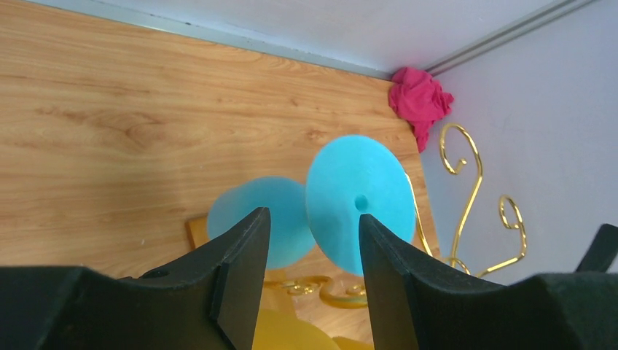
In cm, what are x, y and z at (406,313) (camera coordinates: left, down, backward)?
(-2.1, 3.0, -7.0)

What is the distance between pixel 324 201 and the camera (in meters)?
0.156

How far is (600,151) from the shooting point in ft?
2.022

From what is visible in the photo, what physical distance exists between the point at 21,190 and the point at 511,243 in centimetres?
90.0

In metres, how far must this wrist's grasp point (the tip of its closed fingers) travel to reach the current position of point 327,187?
0.018

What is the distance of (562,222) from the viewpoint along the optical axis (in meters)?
0.671

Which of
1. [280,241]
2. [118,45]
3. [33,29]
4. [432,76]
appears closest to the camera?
[280,241]

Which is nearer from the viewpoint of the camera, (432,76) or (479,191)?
(479,191)

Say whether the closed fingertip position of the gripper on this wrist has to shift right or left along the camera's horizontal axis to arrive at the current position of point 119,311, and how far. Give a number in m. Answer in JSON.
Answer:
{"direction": "left", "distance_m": 0.026}

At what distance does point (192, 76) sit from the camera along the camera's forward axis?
468 millimetres

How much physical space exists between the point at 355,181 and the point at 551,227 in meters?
0.730

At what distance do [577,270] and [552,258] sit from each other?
18.68 inches

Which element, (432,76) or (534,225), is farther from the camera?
(432,76)

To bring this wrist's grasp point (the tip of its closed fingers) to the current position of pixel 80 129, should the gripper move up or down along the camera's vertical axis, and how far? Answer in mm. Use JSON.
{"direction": "up", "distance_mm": 76}

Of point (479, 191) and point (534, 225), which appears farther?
point (479, 191)

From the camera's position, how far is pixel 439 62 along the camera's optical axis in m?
0.827

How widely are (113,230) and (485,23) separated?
79.0cm

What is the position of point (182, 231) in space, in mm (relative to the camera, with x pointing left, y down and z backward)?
(176, 71, -417)

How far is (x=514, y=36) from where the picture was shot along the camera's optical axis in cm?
70.1

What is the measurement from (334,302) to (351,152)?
162 mm

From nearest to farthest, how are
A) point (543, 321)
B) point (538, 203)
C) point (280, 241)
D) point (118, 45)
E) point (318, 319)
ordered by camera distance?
point (543, 321) → point (280, 241) → point (118, 45) → point (318, 319) → point (538, 203)

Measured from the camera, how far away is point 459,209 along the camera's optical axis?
83.9 centimetres

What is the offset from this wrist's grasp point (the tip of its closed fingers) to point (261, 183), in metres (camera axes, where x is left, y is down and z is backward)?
(0.041, -0.014, -0.097)

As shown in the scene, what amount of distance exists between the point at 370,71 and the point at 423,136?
22.4 centimetres

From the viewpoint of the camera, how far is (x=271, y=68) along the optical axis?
0.567 m

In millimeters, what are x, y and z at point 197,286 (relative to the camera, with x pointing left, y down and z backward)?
(23, 22, -62)

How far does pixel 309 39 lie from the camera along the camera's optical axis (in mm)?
613
